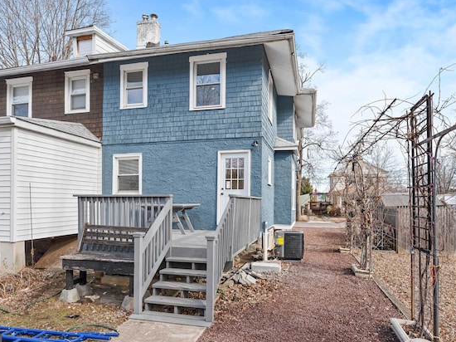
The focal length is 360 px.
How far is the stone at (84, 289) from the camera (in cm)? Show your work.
Edges: (78, 283), (83, 297)
True span ~ 27.4 cm
Span in pixels = sqrt((83 - 78)**2 + (297 - 283)**2) = 15 px
Depth = focal length * true span / span in pixels = 360 * 27.4 / 15 = 657.6 cm
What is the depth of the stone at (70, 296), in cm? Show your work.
Edges: (59, 298), (80, 298)
True span ~ 36.7 cm
Span in pixels = 80 - 59 = 21 px
Depth = focal length * true span / span in pixels = 360 * 36.7 / 21 = 629.1 cm
